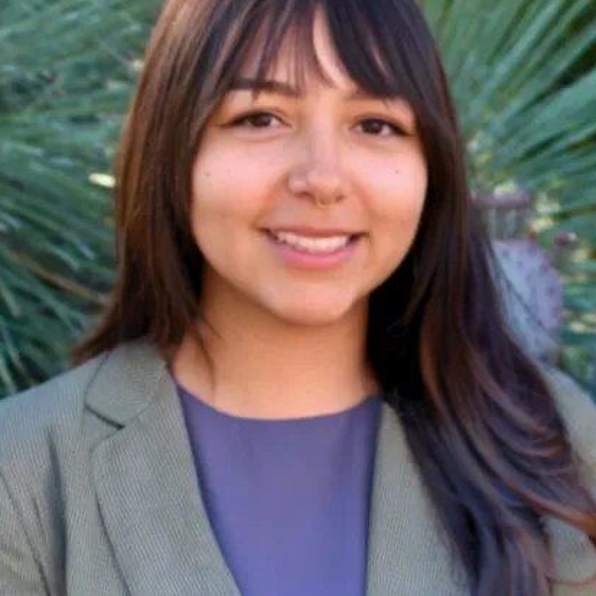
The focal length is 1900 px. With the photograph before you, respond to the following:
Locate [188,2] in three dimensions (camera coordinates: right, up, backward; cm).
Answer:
(-10, 27, -174)

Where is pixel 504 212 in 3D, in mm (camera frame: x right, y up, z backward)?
(280, 115, -2569)

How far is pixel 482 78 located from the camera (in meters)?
3.24

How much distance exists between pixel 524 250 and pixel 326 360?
2.49 ft

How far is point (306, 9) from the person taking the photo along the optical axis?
5.57 feet

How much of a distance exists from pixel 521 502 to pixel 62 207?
4.11 feet

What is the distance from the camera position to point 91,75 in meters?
2.98

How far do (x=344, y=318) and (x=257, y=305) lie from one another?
93 millimetres

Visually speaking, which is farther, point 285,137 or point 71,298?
point 71,298

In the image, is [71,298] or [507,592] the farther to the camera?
[71,298]

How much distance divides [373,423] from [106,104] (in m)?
1.22

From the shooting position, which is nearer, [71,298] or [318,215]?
[318,215]

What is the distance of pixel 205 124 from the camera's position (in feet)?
5.60

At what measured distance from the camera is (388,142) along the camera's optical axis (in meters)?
1.73

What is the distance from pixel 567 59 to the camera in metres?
3.26

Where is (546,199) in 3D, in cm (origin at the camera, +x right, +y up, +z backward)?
(42, 17, -323)

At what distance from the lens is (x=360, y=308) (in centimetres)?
186

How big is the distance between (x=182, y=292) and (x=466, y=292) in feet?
0.96

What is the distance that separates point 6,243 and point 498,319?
3.78 ft

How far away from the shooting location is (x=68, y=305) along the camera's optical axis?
9.50 ft

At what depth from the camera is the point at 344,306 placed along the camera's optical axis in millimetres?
1738
